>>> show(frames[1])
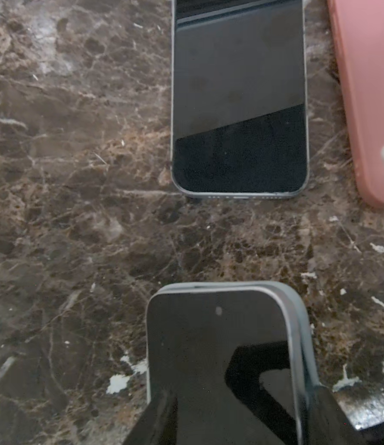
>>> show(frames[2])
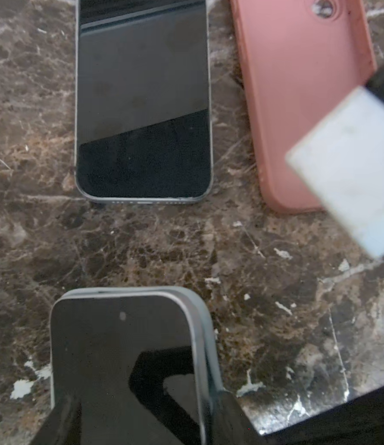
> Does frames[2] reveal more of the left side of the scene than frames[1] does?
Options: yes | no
no
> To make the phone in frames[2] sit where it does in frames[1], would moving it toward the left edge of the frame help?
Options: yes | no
no
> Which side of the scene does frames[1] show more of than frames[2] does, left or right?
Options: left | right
left
